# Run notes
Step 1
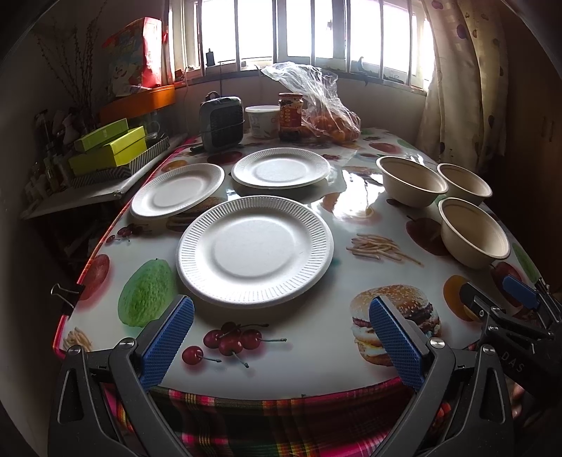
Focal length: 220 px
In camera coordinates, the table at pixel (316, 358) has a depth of 147 millimetres.
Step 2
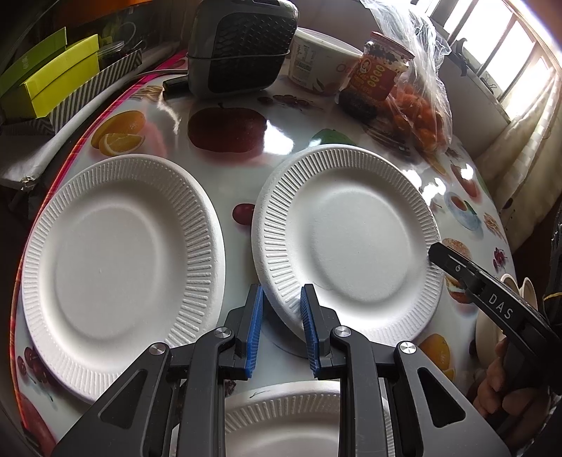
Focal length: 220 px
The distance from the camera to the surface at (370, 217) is 171 millimetres.
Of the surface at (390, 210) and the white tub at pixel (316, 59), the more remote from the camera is the white tub at pixel (316, 59).
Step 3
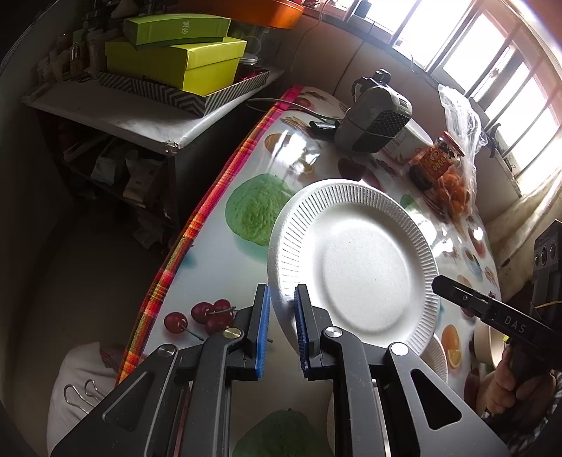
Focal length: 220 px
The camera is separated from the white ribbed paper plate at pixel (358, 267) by 160 millimetres.
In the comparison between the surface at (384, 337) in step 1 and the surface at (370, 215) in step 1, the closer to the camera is the surface at (384, 337) in step 1.
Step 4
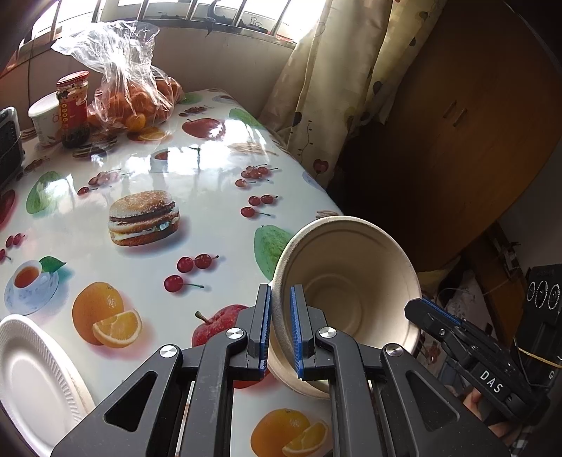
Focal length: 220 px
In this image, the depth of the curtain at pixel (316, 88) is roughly 441 millimetres.
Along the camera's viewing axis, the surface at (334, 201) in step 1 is 308 millimetres out.
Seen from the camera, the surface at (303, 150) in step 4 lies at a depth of 543 millimetres.
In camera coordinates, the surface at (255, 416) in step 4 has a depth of 147 millimetres.
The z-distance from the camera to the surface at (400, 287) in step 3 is 165 millimetres.
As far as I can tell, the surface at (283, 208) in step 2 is 147 millimetres from the camera.
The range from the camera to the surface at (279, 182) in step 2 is 149 millimetres.
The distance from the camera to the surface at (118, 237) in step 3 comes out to 703 millimetres.
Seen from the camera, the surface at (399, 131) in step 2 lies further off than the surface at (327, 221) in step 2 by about 117 millimetres.
